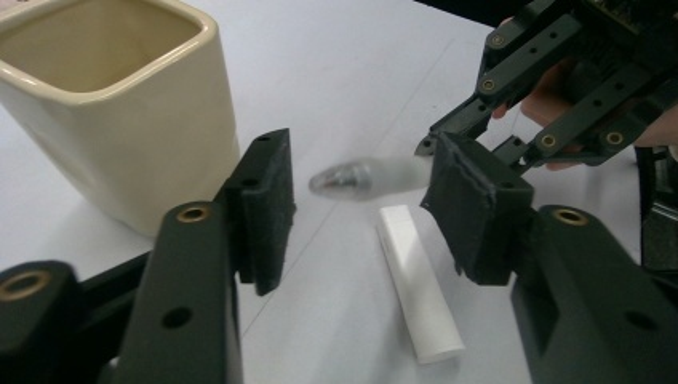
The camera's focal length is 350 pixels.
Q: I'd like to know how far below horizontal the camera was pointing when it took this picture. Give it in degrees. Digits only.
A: 53
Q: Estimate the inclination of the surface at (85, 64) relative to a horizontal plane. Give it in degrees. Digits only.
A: 90
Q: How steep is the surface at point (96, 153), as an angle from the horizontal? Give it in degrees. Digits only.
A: 89
